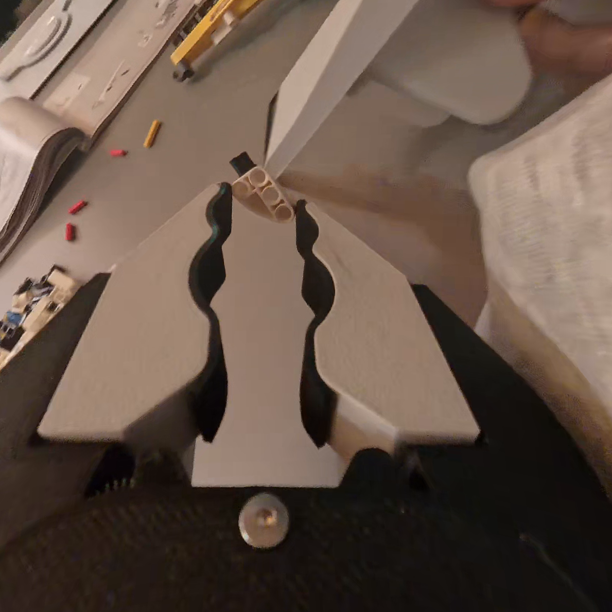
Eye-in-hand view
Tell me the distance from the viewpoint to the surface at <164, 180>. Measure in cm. 26.1 cm
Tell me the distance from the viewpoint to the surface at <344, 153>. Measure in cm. 20.8 cm
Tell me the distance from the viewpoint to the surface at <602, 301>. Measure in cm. 6.5 cm
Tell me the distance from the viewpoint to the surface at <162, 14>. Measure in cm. 33.6 cm
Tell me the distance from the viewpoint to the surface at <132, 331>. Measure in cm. 8.0 cm
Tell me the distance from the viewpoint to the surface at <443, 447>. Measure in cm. 6.9 cm
